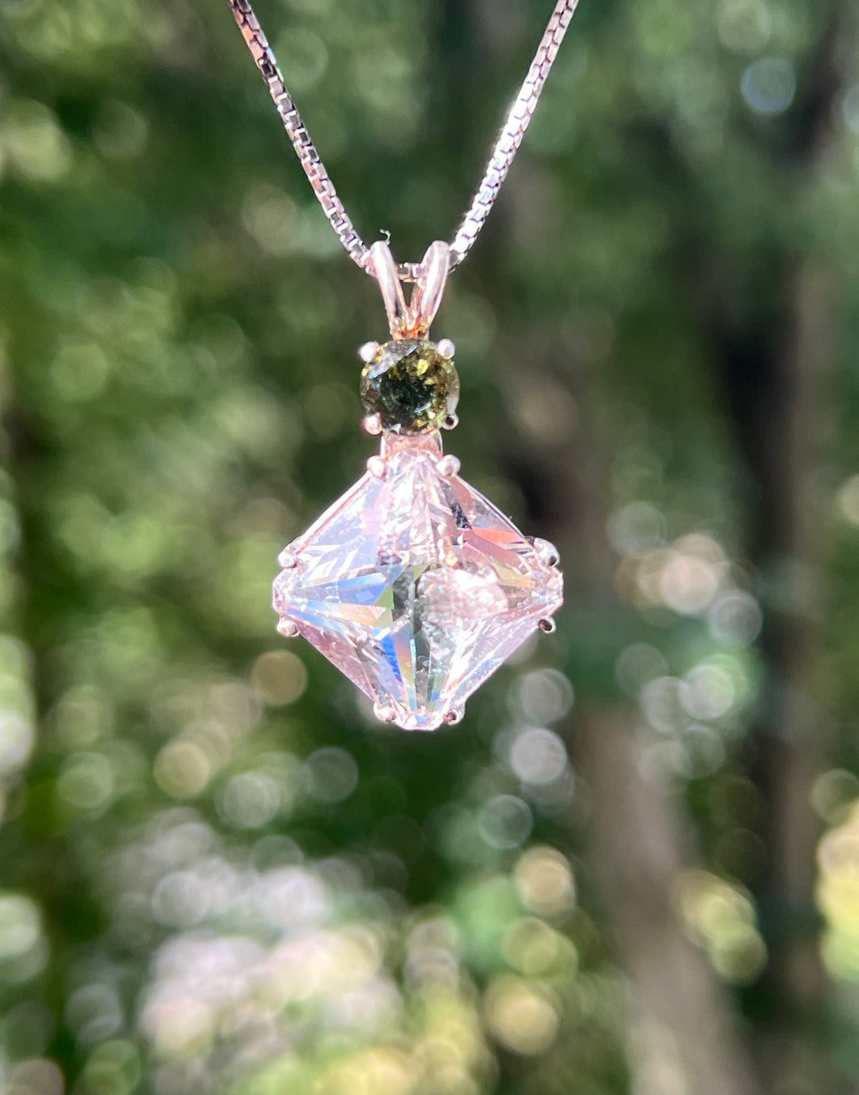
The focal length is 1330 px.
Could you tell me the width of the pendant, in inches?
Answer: Around 0.5 in.
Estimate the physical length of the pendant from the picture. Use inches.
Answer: Around 1.0 in.
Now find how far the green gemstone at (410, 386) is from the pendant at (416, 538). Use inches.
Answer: Around 0.3 in.
